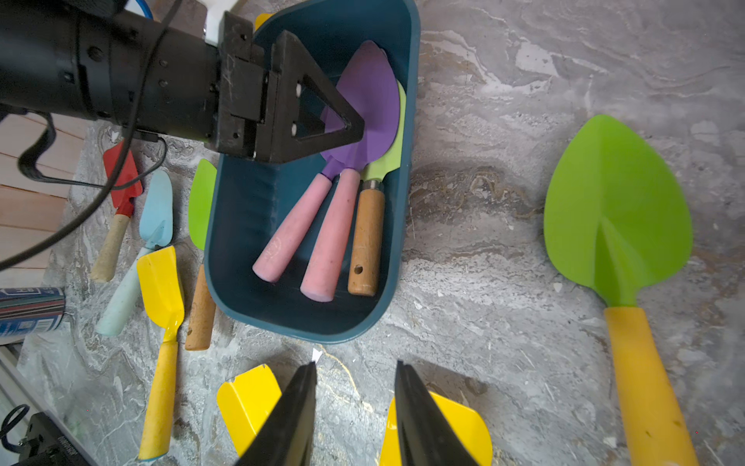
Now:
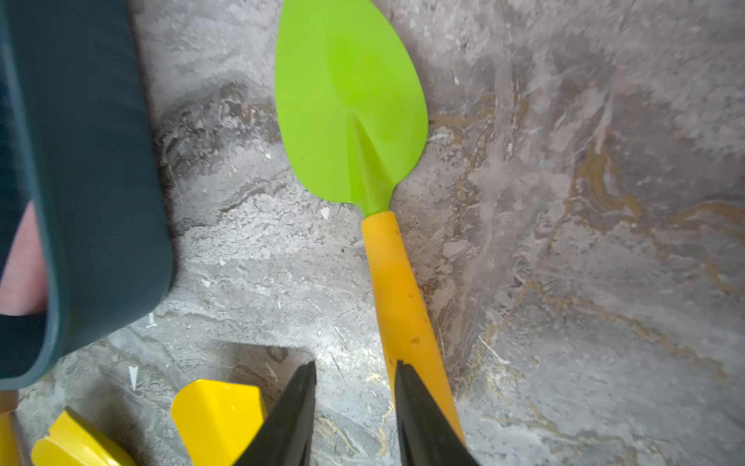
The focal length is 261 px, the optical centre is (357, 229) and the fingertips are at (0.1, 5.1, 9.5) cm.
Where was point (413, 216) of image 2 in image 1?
[650, 316]
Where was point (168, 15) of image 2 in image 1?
[445, 106]
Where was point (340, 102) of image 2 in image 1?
[604, 212]
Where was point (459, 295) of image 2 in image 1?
[689, 397]
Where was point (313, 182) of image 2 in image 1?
[560, 262]
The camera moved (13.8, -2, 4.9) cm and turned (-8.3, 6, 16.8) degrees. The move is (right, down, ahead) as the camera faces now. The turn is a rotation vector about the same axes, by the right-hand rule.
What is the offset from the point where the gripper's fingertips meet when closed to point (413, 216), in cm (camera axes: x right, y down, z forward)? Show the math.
Match in image 1: (650, 316)
Lens distortion: small
Corrected for the turn = (650, 316) rotated by (8.3, -6, -16.8) degrees = (597, 196)
Parallax in x = 597 - 413 = 184 px
Pixels from centre = 597 - 357 = 240 px
Depth = (focal length × move right - pixels from centre × move ahead) / parallax = (261 × 13.8 - 240 × 4.9) / 184 = (3601.8 - 1176) / 184 = 2425.8 / 184 = 13.2 cm
Right of the camera = (x - centre x) × depth / focal length = (413 - 357) × 13.2 / 261 = 2.8 cm
Down from the camera = (y - centre y) × depth / focal length = (216 - 229) × 13.2 / 261 = -0.7 cm
From the fingertips = (right, down, depth) - fingertips = (2.8, -0.7, 13.2) - (0.1, 5.1, 9.5) = (2.7, -5.8, 3.7) cm
Between the fingers? no
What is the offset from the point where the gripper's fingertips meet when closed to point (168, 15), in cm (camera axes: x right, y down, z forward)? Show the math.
Match in image 1: (445, 106)
Lens distortion: small
Corrected for the turn = (445, 106) rotated by (8.3, -6, -16.8) degrees = (375, 42)
Parallax in x = 375 - 168 = 207 px
Pixels from centre = 375 - 357 = 18 px
Depth = (focal length × move right - pixels from centre × move ahead) / parallax = (261 × 13.8 - 18 × 4.9) / 207 = (3601.8 - 88.2) / 207 = 3513.6 / 207 = 17.0 cm
Right of the camera ≈ -12.3 cm
Down from the camera ≈ -13.0 cm
From the fingertips = (right, down, depth) - fingertips = (-12.3, -13.0, 17.0) - (0.1, 5.1, 9.5) = (-12.4, -18.1, 7.5) cm
Between the fingers? no
